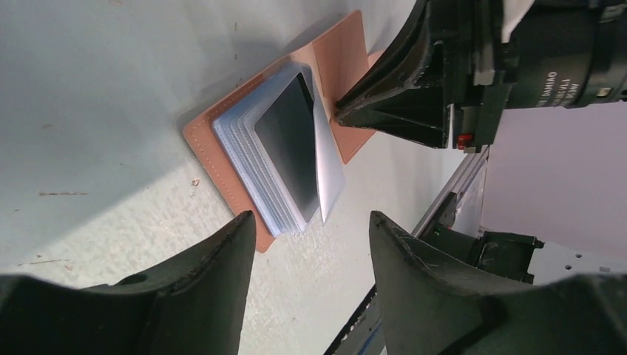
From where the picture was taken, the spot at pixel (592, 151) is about 56.1 cm away.
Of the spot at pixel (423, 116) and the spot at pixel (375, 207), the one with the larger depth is the spot at pixel (375, 207).
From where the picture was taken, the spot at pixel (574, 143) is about 57.2 cm away.
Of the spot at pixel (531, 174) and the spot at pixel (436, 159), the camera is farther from the spot at pixel (531, 174).
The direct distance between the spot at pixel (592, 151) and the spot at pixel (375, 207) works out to 48.9 cm.
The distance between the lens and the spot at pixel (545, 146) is 60.5 cm.
